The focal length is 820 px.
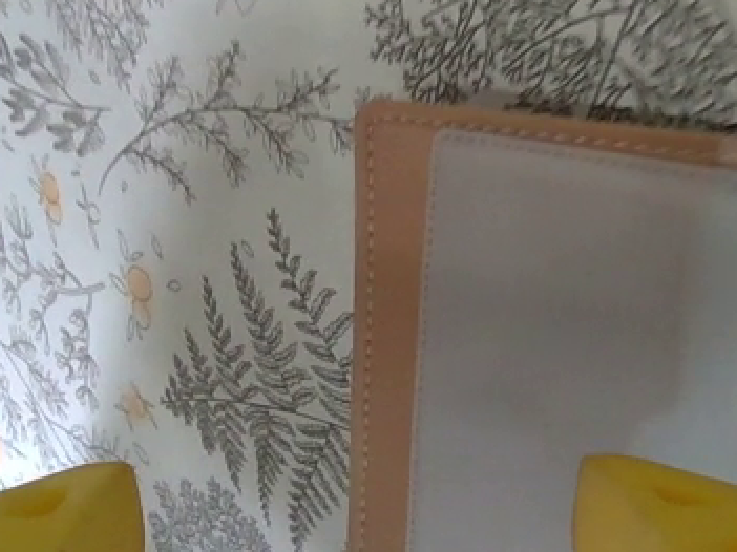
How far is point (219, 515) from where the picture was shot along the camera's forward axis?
0.247 metres

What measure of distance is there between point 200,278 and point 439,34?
0.106 meters

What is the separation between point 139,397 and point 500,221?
15.9 cm

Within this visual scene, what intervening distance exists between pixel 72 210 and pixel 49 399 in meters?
0.089

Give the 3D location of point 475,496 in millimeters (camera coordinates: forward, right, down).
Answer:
(172, 22, 44)

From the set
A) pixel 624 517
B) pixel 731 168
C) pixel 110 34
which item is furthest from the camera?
pixel 110 34

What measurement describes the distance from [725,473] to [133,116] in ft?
0.566

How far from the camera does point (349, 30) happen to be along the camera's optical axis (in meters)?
0.163

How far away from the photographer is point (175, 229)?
227mm

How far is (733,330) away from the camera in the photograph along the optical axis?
125mm

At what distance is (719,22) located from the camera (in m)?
0.114

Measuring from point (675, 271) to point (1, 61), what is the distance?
0.807 feet

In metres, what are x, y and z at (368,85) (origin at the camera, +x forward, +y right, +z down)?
(0.163, 0.000, -0.039)

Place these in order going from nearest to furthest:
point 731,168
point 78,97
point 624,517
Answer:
point 624,517 < point 731,168 < point 78,97

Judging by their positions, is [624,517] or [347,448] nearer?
[624,517]

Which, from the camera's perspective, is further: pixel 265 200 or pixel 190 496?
pixel 190 496

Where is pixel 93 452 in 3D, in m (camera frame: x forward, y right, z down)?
(0.300, -0.099, 0.063)

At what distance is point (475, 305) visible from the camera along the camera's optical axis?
0.522 ft

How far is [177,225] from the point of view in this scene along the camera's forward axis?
0.225 m

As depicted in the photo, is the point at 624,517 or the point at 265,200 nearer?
the point at 624,517

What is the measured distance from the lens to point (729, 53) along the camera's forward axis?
0.114 metres

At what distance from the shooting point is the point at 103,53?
9.08 inches
